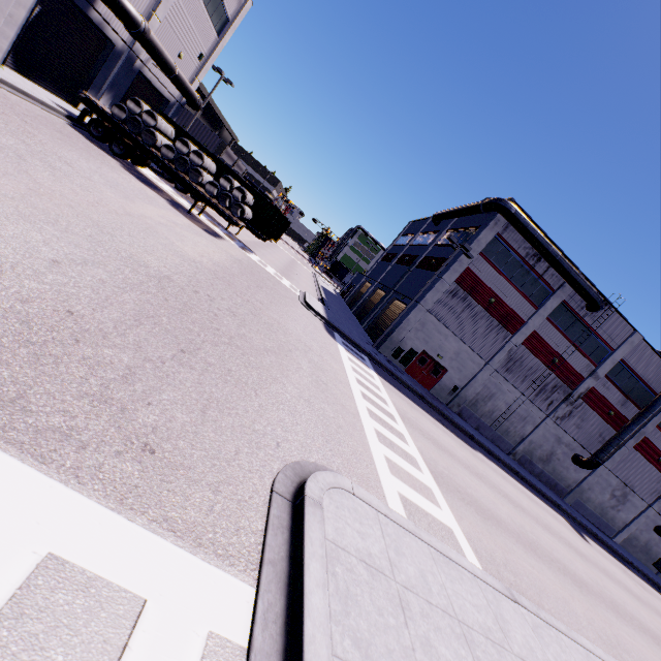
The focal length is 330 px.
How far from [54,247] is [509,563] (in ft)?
42.1

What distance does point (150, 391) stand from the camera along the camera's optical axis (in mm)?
4648

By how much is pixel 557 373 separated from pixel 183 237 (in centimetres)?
3035

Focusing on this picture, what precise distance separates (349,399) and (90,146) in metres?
16.8

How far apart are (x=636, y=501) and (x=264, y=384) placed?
43.1 m

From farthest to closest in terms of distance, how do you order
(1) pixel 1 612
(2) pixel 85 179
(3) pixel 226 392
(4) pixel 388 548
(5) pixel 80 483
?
(2) pixel 85 179, (3) pixel 226 392, (4) pixel 388 548, (5) pixel 80 483, (1) pixel 1 612

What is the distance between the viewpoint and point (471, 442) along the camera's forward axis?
22453mm

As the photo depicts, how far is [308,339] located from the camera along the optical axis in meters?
14.0

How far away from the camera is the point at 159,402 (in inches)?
181

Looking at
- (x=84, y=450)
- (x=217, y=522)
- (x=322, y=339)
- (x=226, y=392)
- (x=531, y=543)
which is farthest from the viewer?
(x=322, y=339)

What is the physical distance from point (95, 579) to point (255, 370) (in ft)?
17.3

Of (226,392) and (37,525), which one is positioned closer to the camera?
(37,525)

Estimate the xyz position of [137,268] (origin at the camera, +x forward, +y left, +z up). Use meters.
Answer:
(7.84, 4.57, 1.48)

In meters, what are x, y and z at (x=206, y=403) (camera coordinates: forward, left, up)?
(5.33, 2.01, -1.17)

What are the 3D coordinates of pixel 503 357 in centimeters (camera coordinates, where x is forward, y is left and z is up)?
(2734, -1431, -226)

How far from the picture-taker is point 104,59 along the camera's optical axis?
63.8 ft

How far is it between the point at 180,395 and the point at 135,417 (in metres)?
0.97

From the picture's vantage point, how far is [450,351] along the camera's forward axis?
88.9 feet

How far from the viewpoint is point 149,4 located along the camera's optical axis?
19516 mm

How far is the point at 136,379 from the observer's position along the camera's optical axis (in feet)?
15.3

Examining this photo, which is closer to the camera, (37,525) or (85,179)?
(37,525)

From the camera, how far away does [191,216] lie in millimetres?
19031

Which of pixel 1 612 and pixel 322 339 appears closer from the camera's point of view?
pixel 1 612
